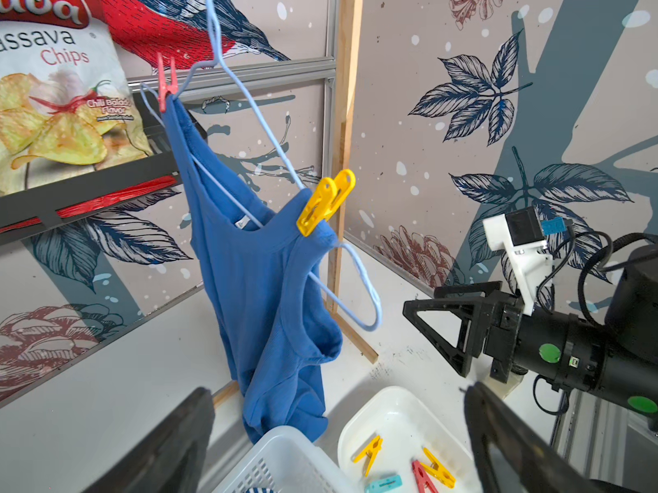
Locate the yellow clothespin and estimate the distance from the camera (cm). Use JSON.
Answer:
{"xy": [326, 202], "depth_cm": 17.0}

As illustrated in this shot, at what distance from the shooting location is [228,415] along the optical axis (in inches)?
19.10

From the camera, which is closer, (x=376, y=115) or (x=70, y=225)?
(x=70, y=225)

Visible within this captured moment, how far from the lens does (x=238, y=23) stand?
504 millimetres

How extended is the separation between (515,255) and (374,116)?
52.2 cm

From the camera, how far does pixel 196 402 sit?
0.09 meters

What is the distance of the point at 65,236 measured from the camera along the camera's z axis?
0.49 metres

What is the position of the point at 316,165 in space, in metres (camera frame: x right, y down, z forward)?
(-0.038, -0.236, 0.860)

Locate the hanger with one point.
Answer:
[379,313]

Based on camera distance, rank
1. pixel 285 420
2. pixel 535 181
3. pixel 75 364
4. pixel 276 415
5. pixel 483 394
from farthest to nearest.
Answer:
pixel 75 364, pixel 535 181, pixel 285 420, pixel 276 415, pixel 483 394

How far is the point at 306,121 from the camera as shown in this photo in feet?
2.44

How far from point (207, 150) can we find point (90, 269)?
1.385 feet

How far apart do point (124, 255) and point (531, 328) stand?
2.241 feet

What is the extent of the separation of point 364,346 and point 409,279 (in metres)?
0.29

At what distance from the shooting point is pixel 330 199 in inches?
6.56

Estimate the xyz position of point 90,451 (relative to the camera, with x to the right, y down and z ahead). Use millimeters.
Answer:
(-369, 298, 442)

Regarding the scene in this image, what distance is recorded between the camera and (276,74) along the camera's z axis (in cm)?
55.7

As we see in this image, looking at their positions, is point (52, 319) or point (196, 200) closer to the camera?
point (196, 200)

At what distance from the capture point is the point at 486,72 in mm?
477
